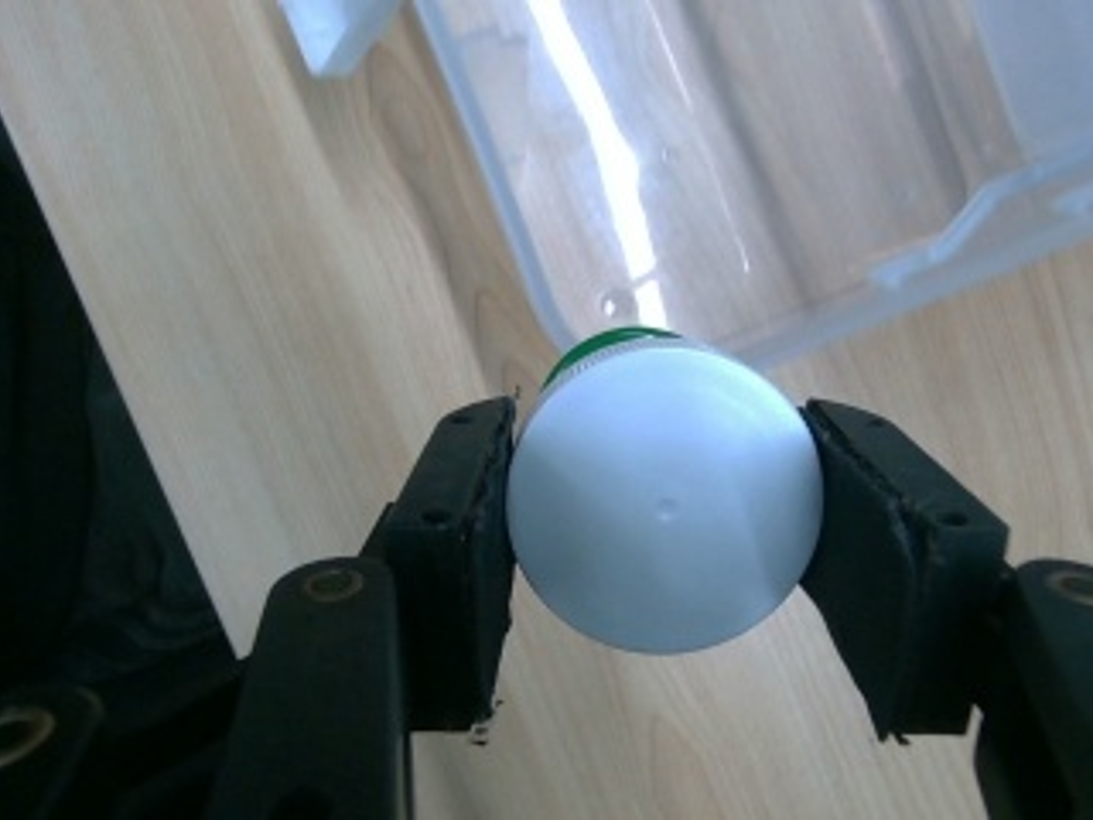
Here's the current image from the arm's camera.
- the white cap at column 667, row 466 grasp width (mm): 38
